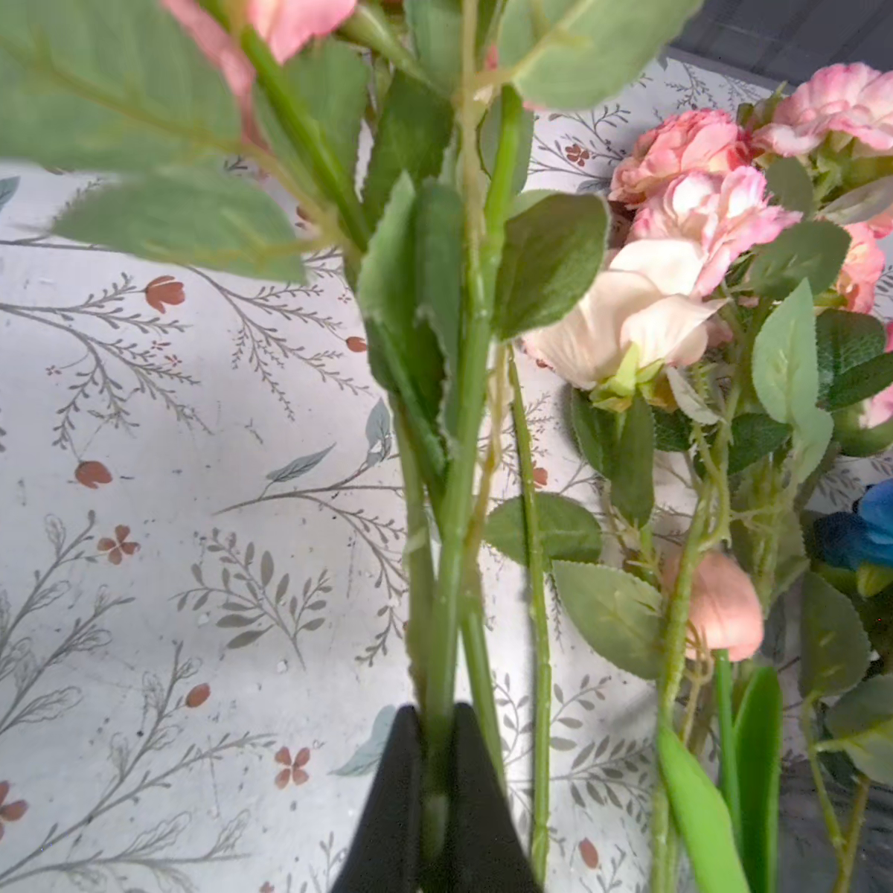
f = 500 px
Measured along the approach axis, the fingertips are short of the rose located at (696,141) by 8.2 inches.
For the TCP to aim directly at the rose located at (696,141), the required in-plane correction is 4.9 inches right and 4.0 inches up.
